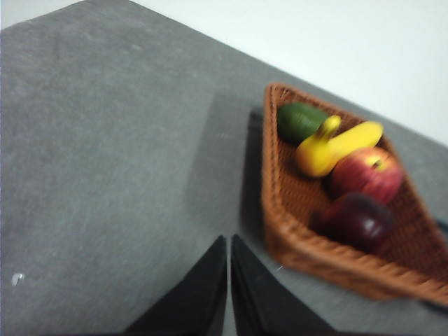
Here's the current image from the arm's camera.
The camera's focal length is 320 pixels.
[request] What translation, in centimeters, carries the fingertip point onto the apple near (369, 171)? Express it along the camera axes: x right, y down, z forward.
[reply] (14.8, -2.7, 21.6)
